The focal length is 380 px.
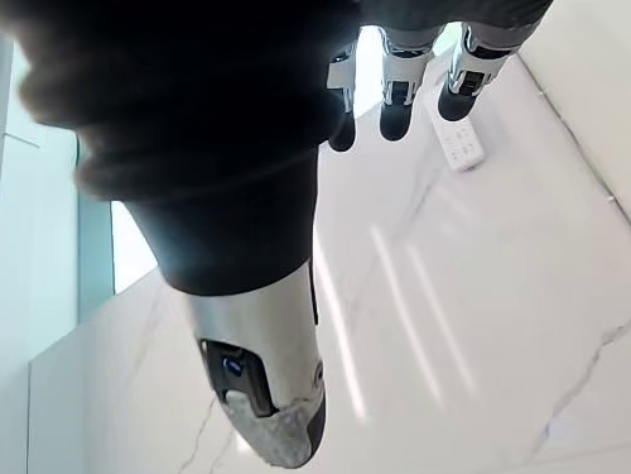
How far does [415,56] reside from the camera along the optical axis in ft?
0.454

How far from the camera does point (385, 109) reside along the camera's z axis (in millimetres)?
249

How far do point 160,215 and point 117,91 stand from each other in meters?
0.014

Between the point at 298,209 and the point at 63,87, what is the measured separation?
1.18 inches

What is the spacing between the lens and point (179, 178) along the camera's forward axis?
4.1 centimetres

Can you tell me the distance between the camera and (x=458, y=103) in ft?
0.844

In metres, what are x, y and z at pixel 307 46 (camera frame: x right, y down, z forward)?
(-0.001, -0.028, 0.058)

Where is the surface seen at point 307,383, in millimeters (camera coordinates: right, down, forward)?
(-1, 26, 66)

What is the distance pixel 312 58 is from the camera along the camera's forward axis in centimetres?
6.0

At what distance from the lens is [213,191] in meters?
0.042

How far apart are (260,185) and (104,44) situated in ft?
0.073

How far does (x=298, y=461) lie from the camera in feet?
0.231

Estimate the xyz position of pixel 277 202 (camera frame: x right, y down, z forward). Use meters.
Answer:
(-0.005, -0.004, 0.046)

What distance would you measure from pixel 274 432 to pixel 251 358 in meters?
0.017

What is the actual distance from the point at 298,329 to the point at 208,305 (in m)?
0.016

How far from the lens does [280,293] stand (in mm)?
58

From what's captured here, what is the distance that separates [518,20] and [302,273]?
0.067 metres

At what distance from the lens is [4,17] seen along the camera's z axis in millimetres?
44
